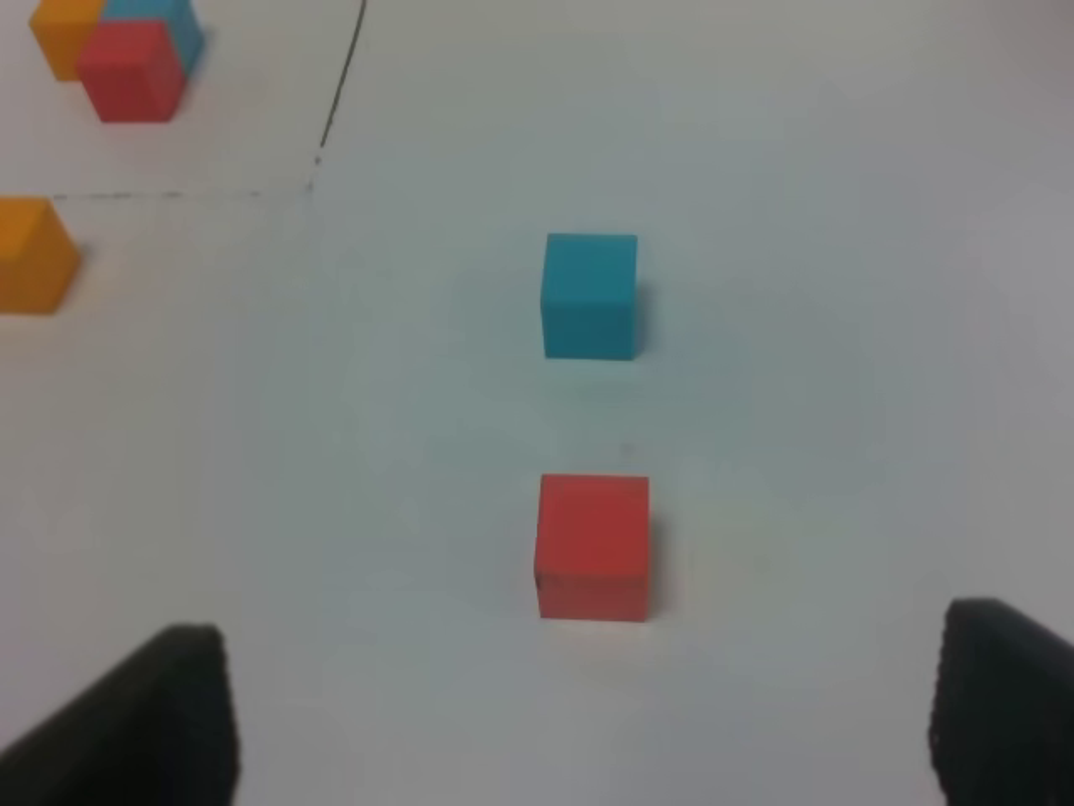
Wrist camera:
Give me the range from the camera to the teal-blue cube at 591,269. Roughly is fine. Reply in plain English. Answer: Its depth is about 44 centimeters.
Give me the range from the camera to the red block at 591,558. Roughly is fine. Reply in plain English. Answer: Its depth is about 35 centimeters.
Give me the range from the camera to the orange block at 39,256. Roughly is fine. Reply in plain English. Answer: Its depth is about 48 centimeters.
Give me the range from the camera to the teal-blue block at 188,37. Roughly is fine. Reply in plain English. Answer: Its depth is about 59 centimeters.
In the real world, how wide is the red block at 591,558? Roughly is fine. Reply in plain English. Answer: It's about 4 centimeters across.
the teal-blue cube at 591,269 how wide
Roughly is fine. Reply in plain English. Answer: Roughly 4 centimeters.
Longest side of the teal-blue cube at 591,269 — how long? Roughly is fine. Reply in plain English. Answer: Somewhere around 6 centimeters.
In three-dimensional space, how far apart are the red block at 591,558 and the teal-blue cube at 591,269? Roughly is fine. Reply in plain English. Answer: Roughly 14 centimeters in a straight line.
